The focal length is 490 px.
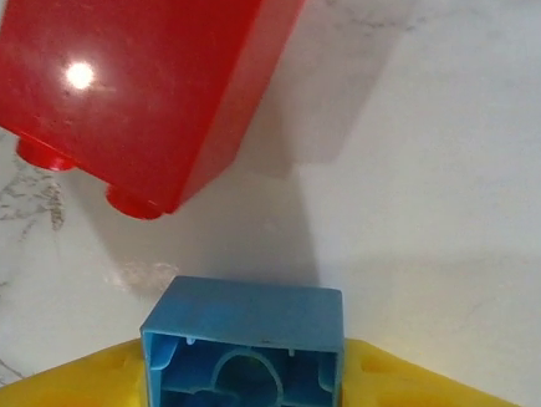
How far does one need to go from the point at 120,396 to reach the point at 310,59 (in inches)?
2.44

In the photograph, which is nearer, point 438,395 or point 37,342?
point 438,395

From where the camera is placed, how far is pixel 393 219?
0.091m

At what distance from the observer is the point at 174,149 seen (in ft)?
0.200

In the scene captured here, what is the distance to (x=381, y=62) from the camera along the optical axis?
0.083 m

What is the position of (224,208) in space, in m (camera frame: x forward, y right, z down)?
(0.096, -0.009, 0.001)

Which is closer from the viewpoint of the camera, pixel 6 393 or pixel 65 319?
pixel 6 393

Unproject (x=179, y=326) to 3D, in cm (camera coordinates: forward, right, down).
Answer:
(8.1, -1.5, 2.0)

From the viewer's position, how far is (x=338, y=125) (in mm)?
88

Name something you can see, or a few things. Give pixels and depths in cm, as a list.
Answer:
- marble table [490,126]: 8.3 cm
- red brick [141,39]: 5.7 cm

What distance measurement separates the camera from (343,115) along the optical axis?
0.087 m

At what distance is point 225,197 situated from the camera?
0.313 ft

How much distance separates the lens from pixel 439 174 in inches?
3.43

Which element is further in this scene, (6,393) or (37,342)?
(37,342)

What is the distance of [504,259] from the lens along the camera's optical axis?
0.089 m

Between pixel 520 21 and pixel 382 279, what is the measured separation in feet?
0.163

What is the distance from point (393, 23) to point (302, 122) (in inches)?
0.89
